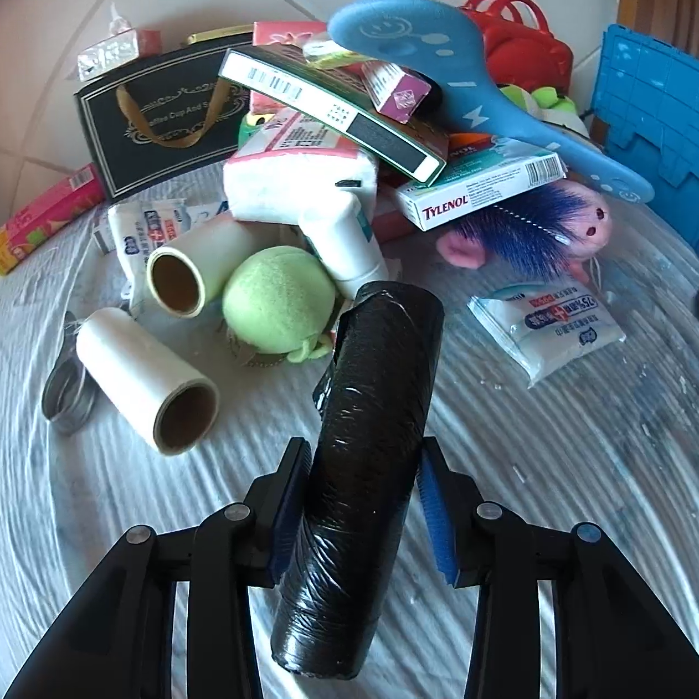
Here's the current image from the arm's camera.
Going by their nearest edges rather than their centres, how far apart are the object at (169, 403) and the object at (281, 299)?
31 mm

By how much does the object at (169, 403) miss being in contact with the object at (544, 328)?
166 mm

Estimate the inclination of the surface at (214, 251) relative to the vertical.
37 degrees

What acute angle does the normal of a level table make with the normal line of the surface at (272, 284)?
27 degrees

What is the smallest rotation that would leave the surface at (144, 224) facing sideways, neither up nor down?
53 degrees

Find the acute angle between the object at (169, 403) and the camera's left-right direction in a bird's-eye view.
31 degrees

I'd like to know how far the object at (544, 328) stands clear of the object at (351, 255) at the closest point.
63 mm

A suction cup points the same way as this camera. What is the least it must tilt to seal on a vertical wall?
54 degrees

